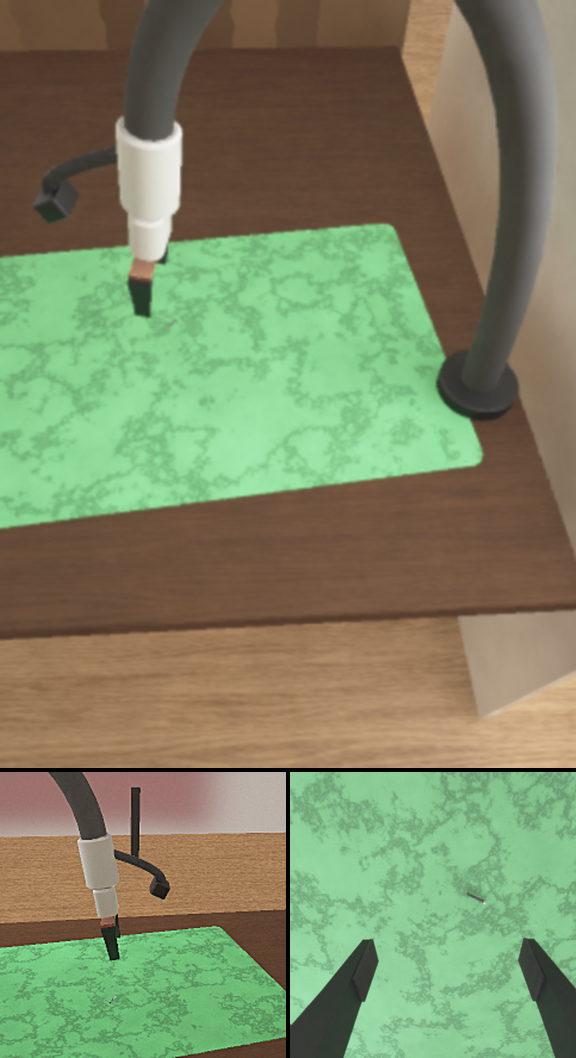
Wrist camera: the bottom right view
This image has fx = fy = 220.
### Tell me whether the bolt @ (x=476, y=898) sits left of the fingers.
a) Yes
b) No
b) No

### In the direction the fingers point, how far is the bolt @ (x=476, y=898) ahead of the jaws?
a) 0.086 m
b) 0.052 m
a) 0.086 m

